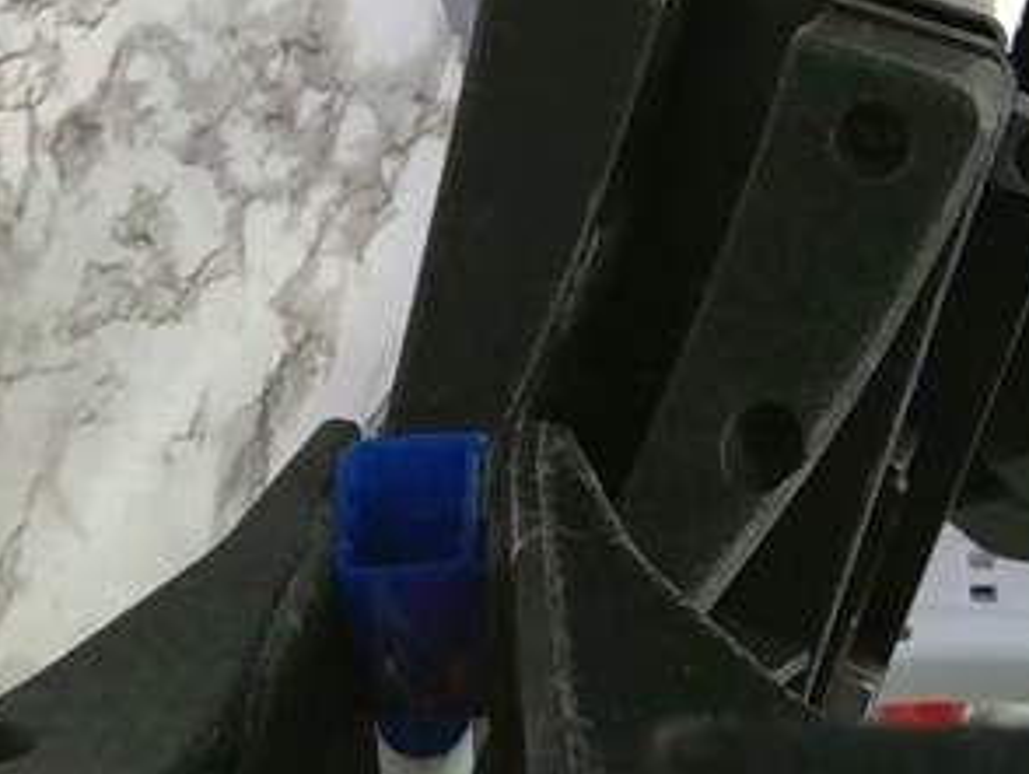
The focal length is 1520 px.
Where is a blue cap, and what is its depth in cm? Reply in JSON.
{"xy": [404, 492], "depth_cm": 12.2}
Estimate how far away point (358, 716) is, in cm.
11.8
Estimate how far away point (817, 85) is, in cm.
15.3
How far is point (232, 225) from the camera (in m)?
0.50
